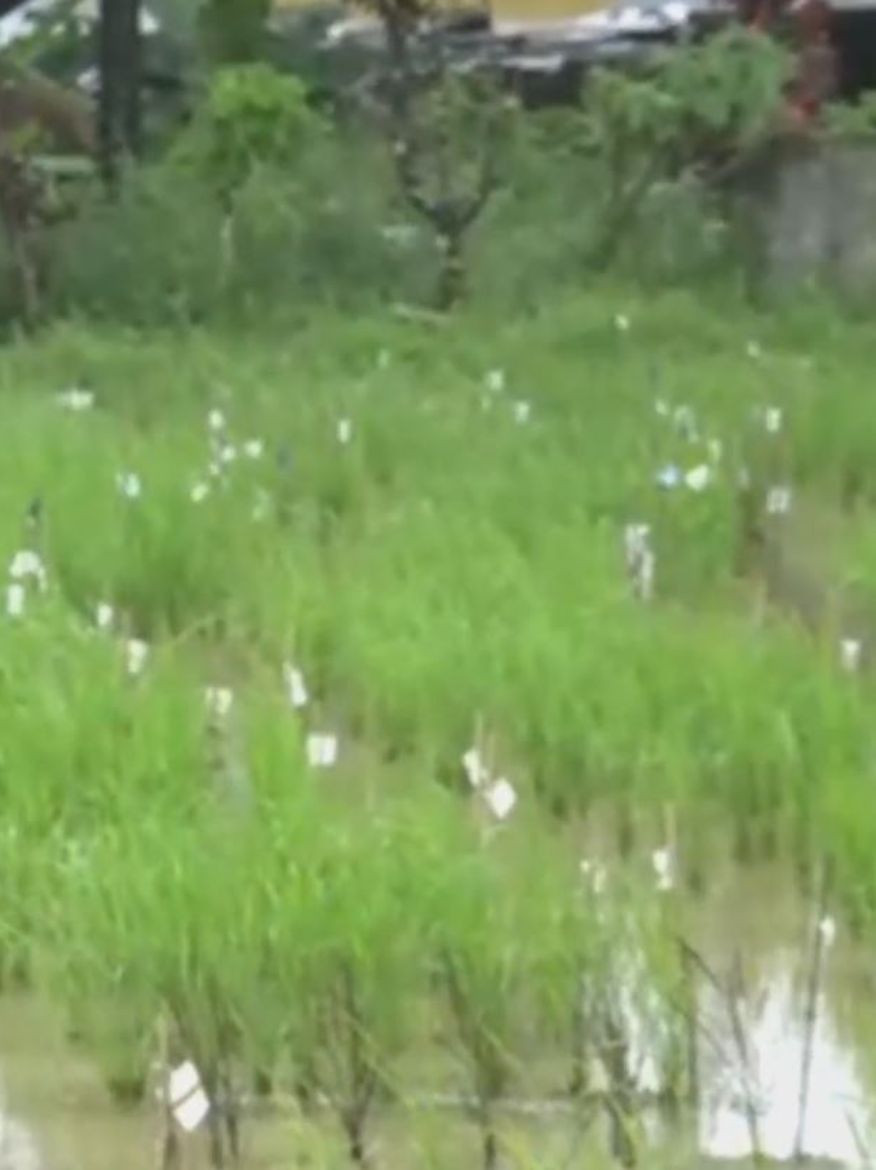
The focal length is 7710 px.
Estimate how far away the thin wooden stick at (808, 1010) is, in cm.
932.0
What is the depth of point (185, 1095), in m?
8.094
